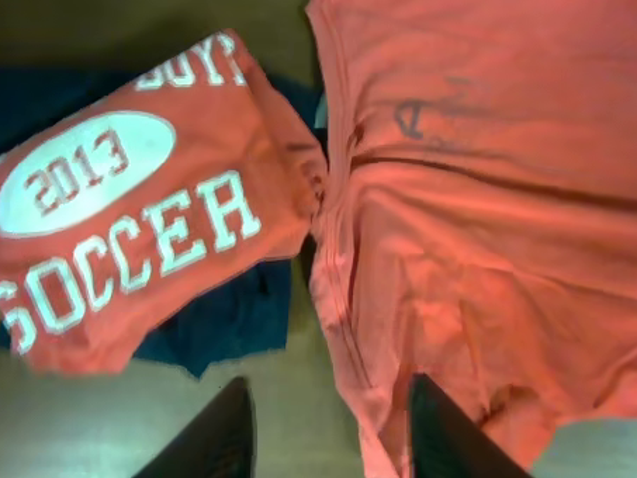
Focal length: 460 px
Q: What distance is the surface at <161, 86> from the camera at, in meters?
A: 0.33 m.
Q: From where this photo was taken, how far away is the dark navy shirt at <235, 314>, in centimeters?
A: 34 cm.
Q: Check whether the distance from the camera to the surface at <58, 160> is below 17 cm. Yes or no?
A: No.
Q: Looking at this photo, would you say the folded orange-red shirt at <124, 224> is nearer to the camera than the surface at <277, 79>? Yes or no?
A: Yes.
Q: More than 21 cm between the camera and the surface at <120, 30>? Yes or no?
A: Yes.
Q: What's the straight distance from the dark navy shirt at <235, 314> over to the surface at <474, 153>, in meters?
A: 0.24 m.
